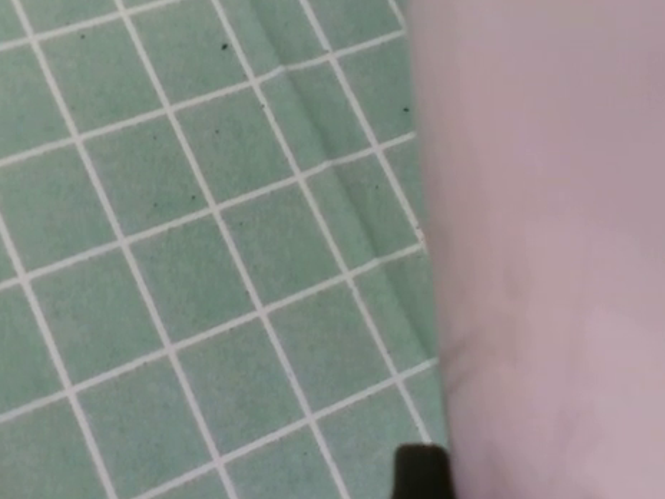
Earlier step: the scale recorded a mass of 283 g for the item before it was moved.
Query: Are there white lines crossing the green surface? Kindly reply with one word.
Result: Yes
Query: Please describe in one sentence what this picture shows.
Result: The picture shows a close view of a green surface with a white grid pattern, partly covered on the right by a large, blurred, pale pink object, with a small dark shape at the bottom edge.
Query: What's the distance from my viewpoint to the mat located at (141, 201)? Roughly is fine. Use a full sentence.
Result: The range from the camera to the mat located at (141, 201) is 35 cm.
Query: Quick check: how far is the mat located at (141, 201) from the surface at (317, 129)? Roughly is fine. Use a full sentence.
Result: From the mat located at (141, 201) to the surface at (317, 129) it is 8 cm.
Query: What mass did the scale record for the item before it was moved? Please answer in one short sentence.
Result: The scale recorded a mass of 283 g.
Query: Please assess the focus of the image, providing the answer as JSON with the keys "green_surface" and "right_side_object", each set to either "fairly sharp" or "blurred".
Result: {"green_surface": "fairly sharp", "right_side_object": "blurred"}
